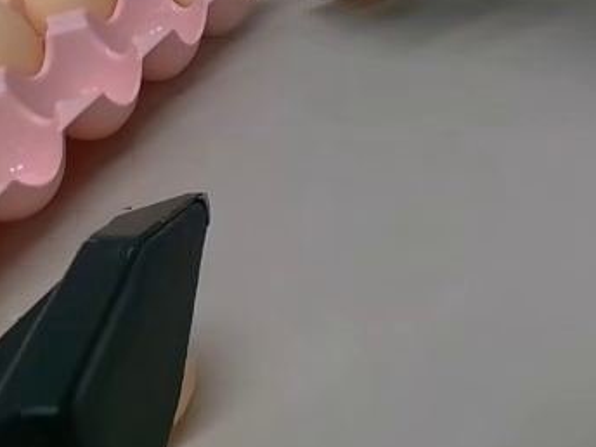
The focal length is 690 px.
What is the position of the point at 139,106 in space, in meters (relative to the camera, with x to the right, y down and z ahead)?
(-0.068, -0.051, 0.300)

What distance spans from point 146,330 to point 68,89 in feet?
0.728

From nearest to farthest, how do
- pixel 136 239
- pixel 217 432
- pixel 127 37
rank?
1. pixel 136 239
2. pixel 217 432
3. pixel 127 37

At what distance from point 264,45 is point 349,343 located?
0.565 ft

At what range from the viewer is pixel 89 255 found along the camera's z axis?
0.078 metres

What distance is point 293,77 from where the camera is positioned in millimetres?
299

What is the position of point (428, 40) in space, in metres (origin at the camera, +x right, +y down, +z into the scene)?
(0.059, -0.083, 0.303)

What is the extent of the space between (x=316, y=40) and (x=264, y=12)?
0.137 feet

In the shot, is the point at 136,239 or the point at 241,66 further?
the point at 241,66

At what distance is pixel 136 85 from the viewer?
0.861 ft

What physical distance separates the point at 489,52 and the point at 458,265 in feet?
0.398

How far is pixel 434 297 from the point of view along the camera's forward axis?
0.671 ft

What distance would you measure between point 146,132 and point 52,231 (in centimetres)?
5.8

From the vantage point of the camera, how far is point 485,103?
0.265 m

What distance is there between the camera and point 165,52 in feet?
0.914

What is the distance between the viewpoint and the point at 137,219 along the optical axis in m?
0.089

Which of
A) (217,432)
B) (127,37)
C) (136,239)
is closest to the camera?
(136,239)

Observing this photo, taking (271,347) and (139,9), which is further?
(139,9)

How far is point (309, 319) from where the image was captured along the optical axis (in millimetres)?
207

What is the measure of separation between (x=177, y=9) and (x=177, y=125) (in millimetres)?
62

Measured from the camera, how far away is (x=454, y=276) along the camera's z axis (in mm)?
208

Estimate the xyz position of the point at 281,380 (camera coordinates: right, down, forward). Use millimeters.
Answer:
(-4, 43, 194)

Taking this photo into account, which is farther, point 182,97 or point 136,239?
point 182,97
